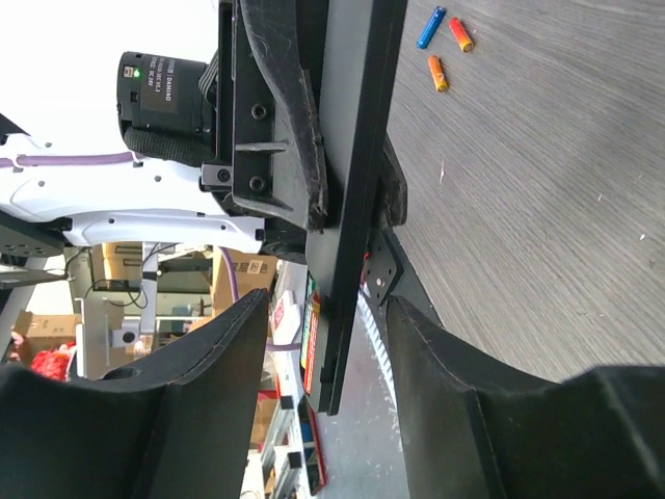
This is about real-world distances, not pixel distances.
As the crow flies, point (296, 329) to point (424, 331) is 72.4 cm.
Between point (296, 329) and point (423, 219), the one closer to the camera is point (423, 219).
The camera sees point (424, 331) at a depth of 10.2 cm.
